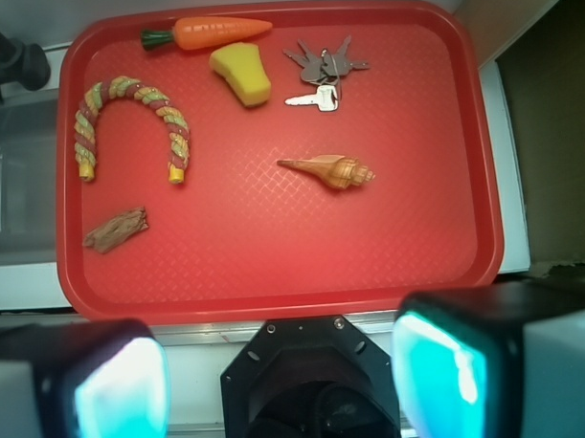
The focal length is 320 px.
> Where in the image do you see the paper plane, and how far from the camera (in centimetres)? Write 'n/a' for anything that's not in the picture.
n/a
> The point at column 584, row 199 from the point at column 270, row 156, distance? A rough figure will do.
around 27 centimeters
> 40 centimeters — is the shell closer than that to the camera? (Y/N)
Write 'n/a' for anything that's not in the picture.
Y
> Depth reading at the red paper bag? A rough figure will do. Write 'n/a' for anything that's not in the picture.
n/a
